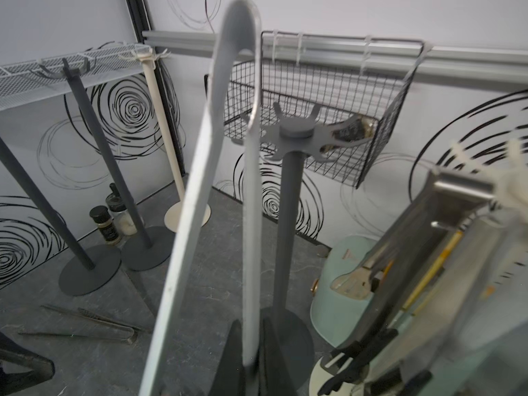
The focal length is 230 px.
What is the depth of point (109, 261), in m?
0.587
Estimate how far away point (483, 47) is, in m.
0.277
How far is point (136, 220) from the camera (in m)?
0.554
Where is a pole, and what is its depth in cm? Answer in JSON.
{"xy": [74, 80], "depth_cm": 36.5}
